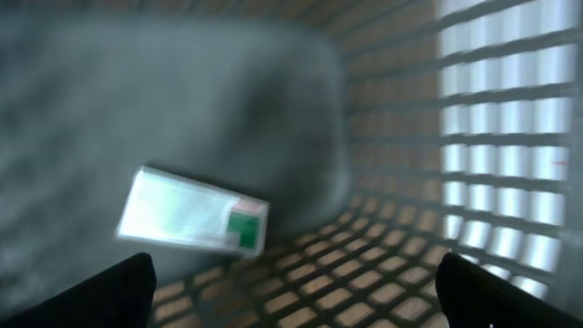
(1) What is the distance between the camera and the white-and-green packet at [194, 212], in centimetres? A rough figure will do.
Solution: 26 centimeters
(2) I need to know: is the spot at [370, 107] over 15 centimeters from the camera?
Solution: Yes
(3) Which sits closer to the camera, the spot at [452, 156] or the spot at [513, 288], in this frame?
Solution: The spot at [513, 288]
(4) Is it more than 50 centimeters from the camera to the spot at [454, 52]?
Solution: No
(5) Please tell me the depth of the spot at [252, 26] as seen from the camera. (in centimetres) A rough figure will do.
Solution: 29 centimeters
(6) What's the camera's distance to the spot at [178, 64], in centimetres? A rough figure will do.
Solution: 26 centimeters
